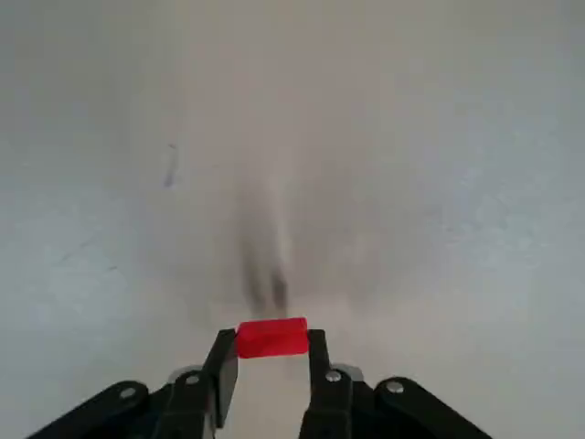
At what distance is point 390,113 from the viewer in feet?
0.525

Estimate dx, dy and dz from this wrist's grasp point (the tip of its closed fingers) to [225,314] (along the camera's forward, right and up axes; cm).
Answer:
(2.9, -2.7, 0.6)

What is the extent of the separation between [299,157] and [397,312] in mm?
94

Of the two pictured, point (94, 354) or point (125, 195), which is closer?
point (125, 195)

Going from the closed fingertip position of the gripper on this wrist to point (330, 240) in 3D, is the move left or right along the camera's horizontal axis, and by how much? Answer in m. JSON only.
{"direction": "right", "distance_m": 0.027}

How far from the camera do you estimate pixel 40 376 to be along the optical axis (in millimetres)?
195

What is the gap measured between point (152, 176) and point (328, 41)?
10.1 cm

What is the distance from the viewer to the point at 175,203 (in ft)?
0.560

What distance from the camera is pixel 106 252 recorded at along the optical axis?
0.177 metres

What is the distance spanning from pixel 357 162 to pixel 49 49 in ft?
0.478

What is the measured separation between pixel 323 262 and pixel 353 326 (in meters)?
0.040

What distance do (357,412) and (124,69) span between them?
16.3 cm

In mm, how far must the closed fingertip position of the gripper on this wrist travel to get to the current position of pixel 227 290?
41

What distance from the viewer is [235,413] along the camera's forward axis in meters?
0.200

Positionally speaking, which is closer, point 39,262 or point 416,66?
point 416,66

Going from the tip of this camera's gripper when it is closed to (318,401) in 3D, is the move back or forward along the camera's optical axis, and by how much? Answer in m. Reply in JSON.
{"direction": "back", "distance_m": 0.062}

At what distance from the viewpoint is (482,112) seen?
0.159 metres

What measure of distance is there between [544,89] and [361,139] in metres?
0.083

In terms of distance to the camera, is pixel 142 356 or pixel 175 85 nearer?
pixel 175 85

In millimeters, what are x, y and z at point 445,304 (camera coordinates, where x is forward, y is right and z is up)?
(183, 79, -43)

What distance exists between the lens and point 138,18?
0.151m

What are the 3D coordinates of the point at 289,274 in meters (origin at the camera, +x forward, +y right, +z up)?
(0.179, -0.002, -0.027)

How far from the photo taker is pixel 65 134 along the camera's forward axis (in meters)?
0.163

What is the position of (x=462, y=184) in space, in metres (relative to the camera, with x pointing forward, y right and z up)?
(0.167, 0.080, 0.017)

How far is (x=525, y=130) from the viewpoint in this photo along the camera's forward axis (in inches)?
6.33
